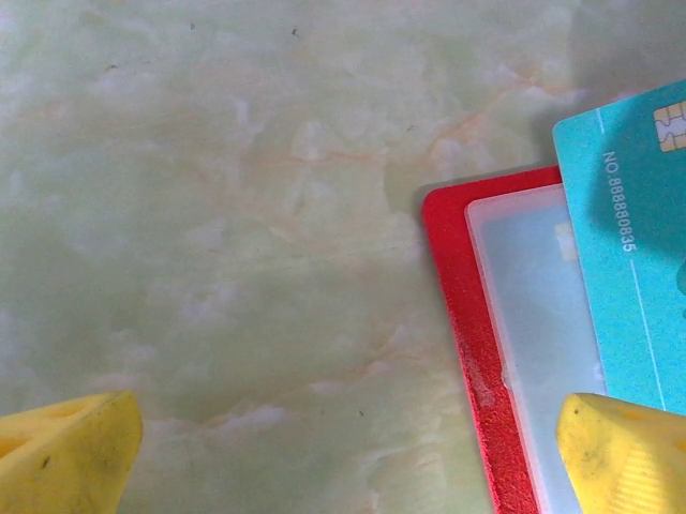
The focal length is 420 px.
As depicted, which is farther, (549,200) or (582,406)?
(549,200)

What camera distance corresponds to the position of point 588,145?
112 millimetres

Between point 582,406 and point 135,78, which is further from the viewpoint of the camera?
point 135,78

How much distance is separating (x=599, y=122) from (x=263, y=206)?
9.1 centimetres

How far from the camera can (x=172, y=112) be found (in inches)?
4.47

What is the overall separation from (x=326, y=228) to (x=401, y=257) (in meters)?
0.022

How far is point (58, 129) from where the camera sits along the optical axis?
109 millimetres

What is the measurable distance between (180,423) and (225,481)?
1.8 cm

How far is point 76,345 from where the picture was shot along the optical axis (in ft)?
0.337

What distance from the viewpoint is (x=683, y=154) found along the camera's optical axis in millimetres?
97

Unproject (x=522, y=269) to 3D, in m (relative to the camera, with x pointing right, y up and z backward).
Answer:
(0.051, -0.004, -0.119)

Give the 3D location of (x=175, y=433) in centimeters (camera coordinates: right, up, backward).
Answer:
(-4.1, -4.4, -10.3)

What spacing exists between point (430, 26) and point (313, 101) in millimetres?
45

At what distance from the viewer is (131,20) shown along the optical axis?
115 mm

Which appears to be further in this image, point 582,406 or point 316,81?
point 316,81

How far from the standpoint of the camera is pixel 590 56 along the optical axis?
135 mm

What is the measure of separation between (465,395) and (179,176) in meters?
0.097

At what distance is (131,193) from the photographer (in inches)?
4.30

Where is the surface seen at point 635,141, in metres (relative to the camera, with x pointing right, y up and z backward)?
(0.073, 0.029, -0.104)

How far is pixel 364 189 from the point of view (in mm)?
118
